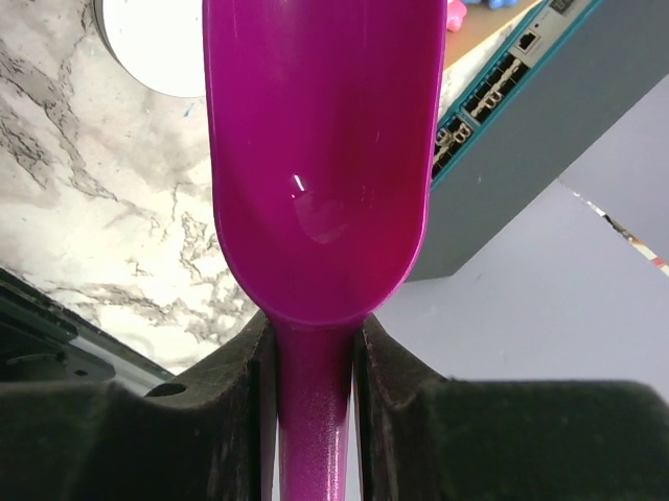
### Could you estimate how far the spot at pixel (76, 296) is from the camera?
It's about 0.32m away.

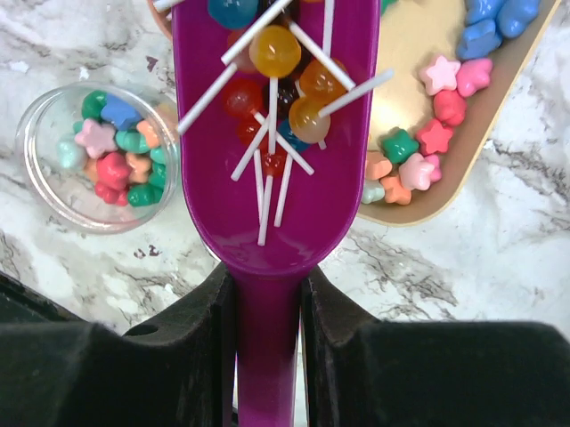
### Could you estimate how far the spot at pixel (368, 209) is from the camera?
It's about 0.23m away.

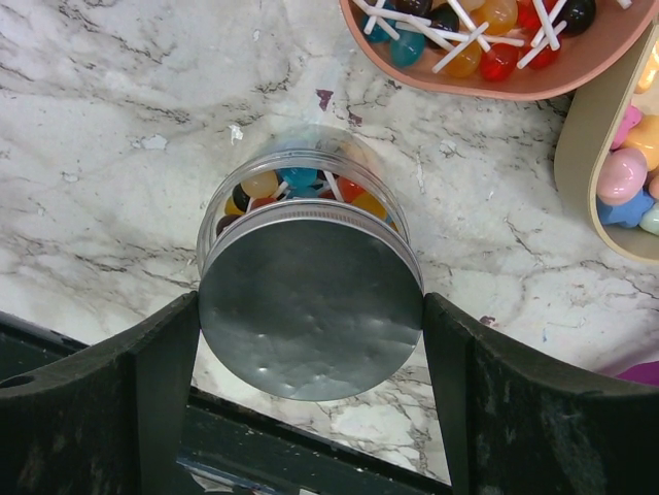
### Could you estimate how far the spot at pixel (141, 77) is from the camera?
It's about 0.19m away.

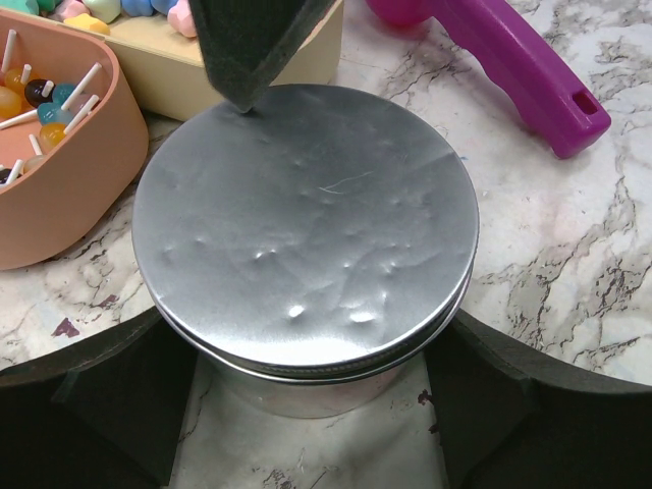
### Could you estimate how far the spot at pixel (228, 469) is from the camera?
It's about 0.12m away.

